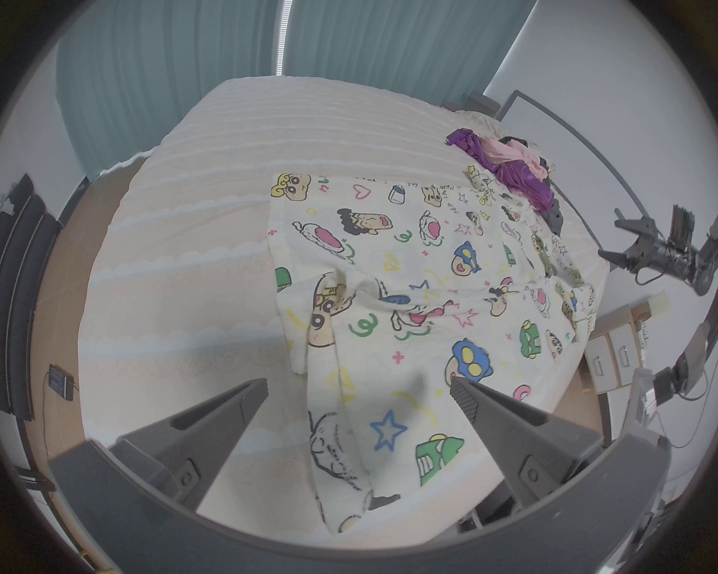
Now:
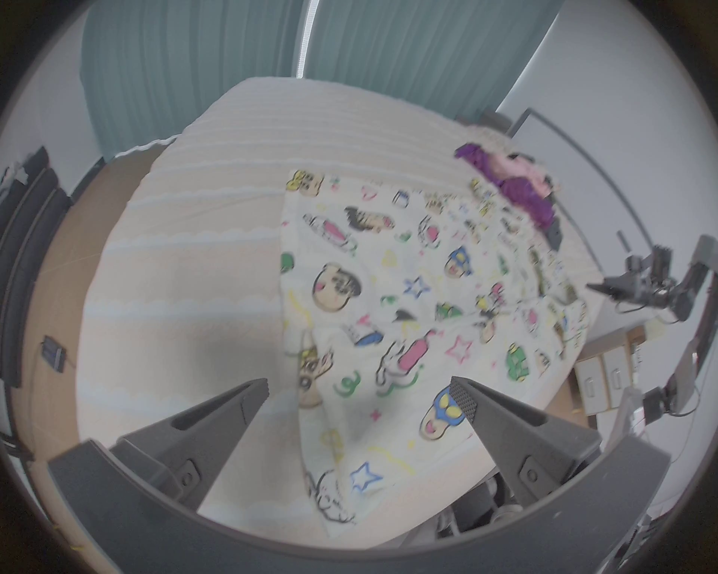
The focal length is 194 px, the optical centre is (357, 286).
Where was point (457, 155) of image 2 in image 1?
[449, 142]
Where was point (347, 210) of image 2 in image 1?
[340, 212]
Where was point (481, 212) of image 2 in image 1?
[481, 200]
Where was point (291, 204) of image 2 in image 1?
[278, 212]
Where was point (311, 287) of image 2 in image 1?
[311, 303]
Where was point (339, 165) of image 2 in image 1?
[327, 164]
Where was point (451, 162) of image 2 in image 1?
[444, 150]
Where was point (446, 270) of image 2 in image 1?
[453, 269]
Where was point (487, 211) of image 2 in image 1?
[487, 199]
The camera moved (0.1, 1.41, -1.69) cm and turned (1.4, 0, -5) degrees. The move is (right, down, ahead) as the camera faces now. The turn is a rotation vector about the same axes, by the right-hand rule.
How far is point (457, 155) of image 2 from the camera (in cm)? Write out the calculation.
Match in image 1: (449, 142)
Lens distortion: too large to triangulate
Depth by eye ≈ 50.1 cm
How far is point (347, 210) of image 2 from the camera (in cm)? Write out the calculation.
Match in image 1: (340, 212)
Lens distortion: small
Corrected for the turn = (340, 212) rotated by (-1.4, 0, 5) degrees = (346, 216)
Shift in y = 216 - 210 = 6 px, too small to triangulate
Depth by eye ≈ 23.3 cm
